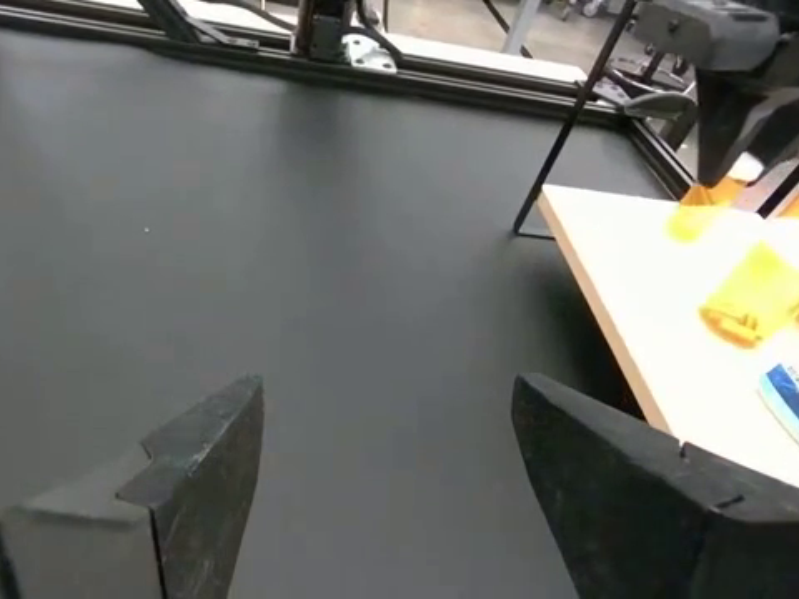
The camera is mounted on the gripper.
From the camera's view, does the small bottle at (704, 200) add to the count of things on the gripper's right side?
Yes
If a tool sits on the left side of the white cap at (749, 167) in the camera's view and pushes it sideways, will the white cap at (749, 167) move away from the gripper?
Yes
